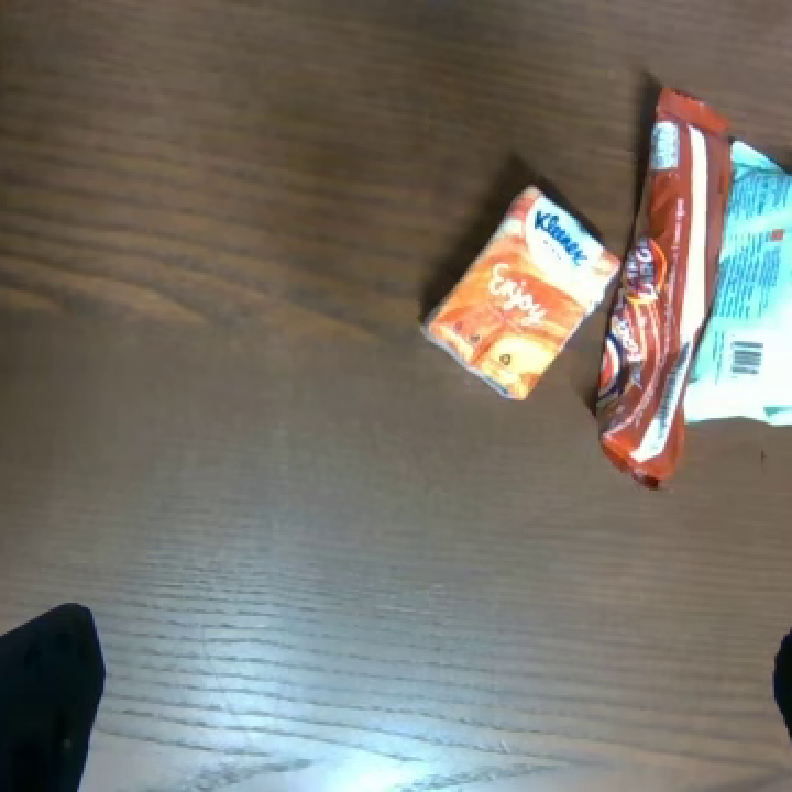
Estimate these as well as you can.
For it to be horizontally centred in the picture, the teal packet would have to travel to the left.
To be horizontally centred in the photo, the brown snack bar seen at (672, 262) would need to move left.
